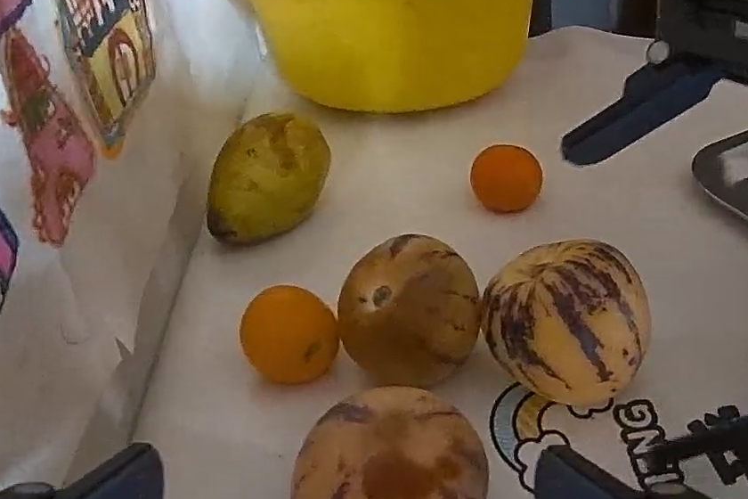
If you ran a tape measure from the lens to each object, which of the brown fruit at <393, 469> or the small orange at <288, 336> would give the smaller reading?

the brown fruit

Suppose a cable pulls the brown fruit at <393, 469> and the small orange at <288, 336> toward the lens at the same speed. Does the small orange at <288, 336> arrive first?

no

